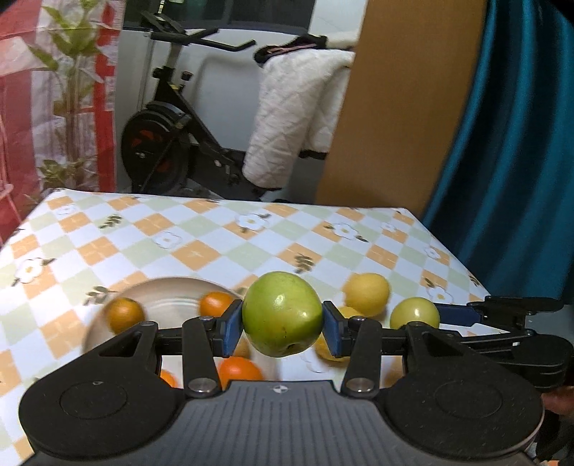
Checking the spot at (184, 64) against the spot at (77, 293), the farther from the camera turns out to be the spot at (184, 64).
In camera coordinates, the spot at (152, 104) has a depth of 40.7 in.
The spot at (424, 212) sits 27.4 in from the camera.
